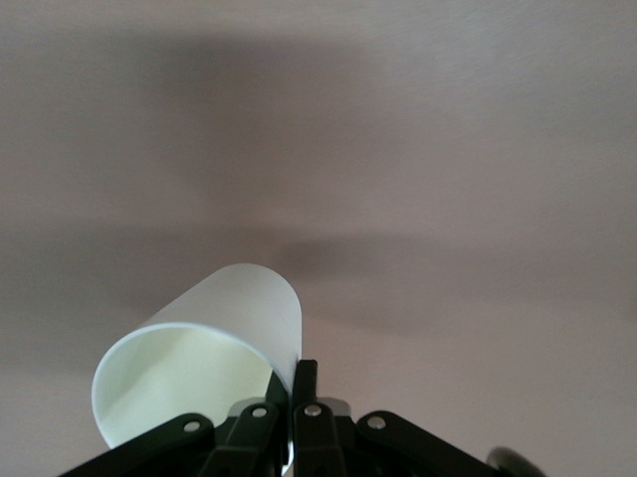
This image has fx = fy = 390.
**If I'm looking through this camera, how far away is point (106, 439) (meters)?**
Approx. 0.142 meters.

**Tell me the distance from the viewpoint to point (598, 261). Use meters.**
Approx. 0.235 meters.

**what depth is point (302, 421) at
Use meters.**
Approx. 0.111 meters.

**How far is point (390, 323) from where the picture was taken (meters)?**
Approx. 0.258 meters.

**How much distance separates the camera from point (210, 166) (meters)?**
Approx. 0.215 meters.

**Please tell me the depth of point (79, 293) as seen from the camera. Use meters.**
Approx. 0.253 meters.

